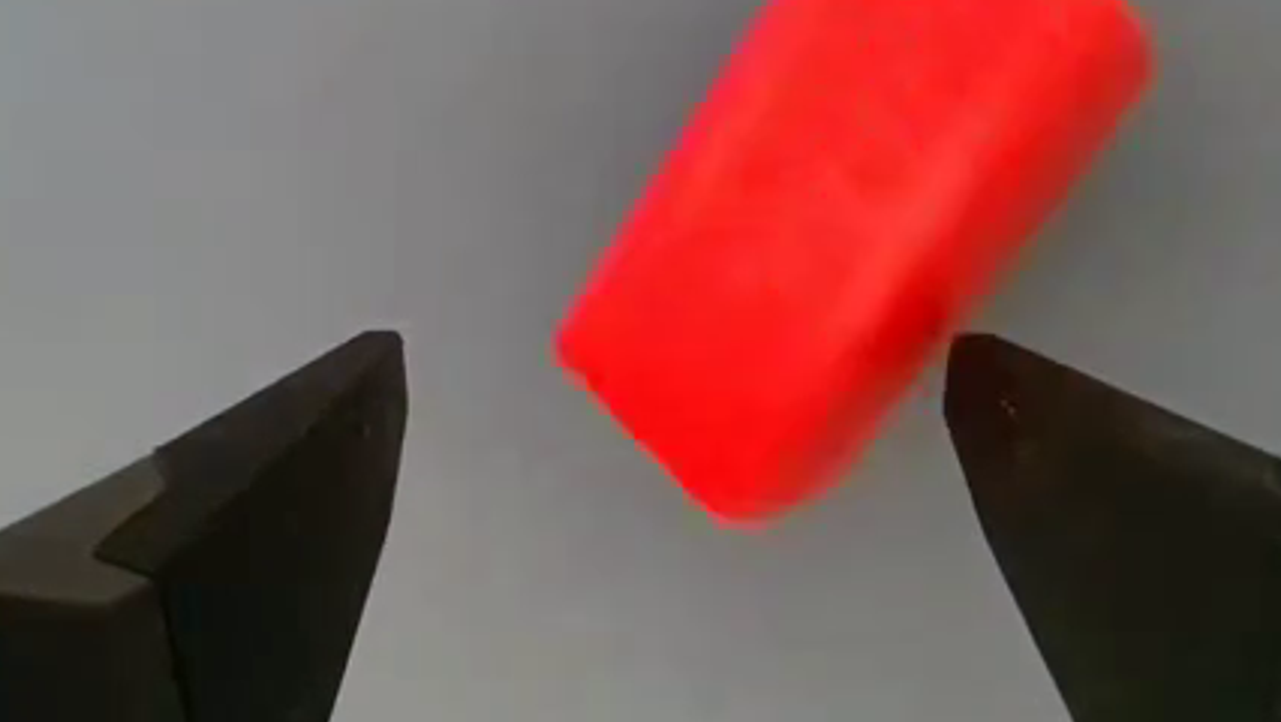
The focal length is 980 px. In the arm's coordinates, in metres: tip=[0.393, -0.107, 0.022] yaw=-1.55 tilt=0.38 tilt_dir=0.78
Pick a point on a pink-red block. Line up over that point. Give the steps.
Pink-red block: pixel (846, 227)
Where the gripper would land: (685, 389)
Gap right in the picture ≈ 0.017 m
Gap up in the picture ≈ 0.019 m
Picture right, in the arm's axes = (cos(yaw), sin(yaw)) = (cos(-1.55), sin(-1.55)) = (0.021, -1.000)
Picture up, in the arm's axes = (-sin(yaw), cos(yaw)) = (1.000, 0.021)
Move = gap right × picture right + gap up × picture up = 0.017 × (0.021, -1.000) + 0.019 × (1.000, 0.021) = (0.019, -0.017) m
New position = tip + move = (0.393, -0.107) + (0.019, -0.017) = (0.412, -0.124) m
Distance to move = √(0.019² + (-0.017)²) = 0.025 m
Lined up to begin with (within 0.02 m)? 0.025 ≥ 0.02, so no
